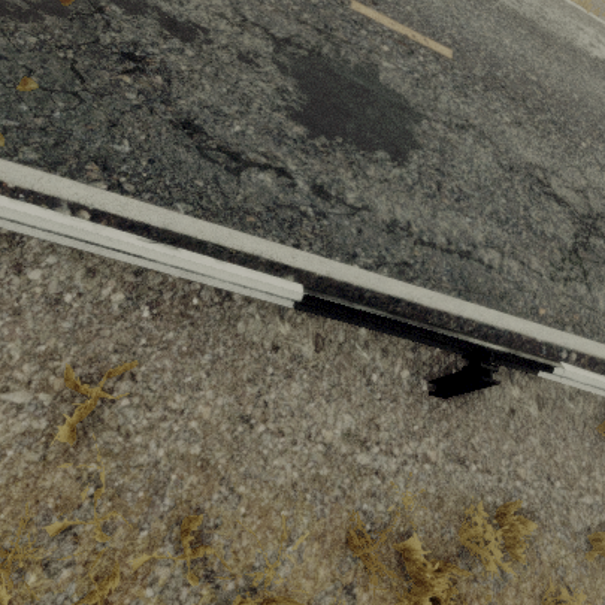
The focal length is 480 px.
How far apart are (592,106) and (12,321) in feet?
26.3

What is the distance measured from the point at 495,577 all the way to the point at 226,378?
278 cm

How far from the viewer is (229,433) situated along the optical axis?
12.5 ft

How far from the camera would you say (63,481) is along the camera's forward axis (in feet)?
11.1

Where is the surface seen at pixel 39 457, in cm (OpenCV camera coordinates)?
(-163, 95, 339)

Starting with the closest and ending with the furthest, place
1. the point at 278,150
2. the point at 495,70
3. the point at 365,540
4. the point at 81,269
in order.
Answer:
1. the point at 365,540
2. the point at 81,269
3. the point at 278,150
4. the point at 495,70

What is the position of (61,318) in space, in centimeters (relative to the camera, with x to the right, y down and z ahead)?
(-169, 8, 367)

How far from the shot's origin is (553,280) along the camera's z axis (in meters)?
5.29

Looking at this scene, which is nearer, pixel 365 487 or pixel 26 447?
pixel 26 447

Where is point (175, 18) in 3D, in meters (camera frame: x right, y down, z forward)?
(-1.24, -2.81, 4.55)

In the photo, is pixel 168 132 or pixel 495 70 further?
pixel 495 70

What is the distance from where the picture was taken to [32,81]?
3.90 metres

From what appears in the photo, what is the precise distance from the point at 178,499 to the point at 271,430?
2.52 ft

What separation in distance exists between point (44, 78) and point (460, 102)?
4.53 m

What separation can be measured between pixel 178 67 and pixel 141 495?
3.58 m

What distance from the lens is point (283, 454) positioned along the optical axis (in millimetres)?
3887

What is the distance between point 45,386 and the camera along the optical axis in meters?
3.52

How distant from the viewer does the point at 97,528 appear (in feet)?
10.5

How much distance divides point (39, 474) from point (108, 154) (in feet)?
7.70

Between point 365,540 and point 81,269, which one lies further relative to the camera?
point 81,269

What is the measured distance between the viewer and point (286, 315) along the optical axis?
422cm

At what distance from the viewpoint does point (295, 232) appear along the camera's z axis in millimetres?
4345

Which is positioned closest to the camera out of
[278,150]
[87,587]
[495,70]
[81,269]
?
[87,587]
